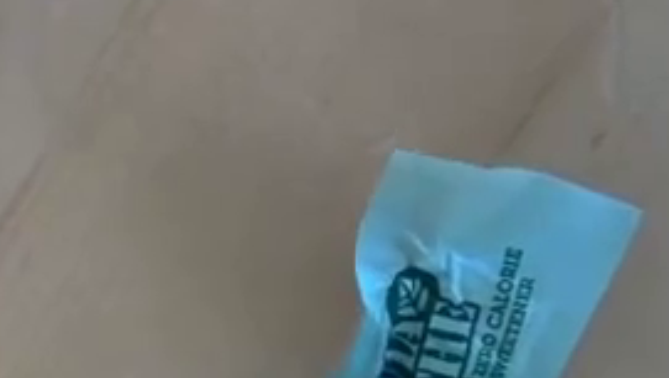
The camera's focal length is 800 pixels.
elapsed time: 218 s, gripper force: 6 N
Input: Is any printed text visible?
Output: Yes, dark printed text.
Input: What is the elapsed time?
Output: 218 s
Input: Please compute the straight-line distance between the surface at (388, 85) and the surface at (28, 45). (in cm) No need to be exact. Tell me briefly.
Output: I get 4 centimeters.
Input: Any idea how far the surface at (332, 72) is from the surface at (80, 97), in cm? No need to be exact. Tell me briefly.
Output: 3 centimeters or so.
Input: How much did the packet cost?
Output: I can't tell its price from the photo.
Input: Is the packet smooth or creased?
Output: The packet is somewhat creased.
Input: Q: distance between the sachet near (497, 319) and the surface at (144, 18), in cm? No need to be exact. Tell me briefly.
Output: Roughly 5 centimeters in a straight line.
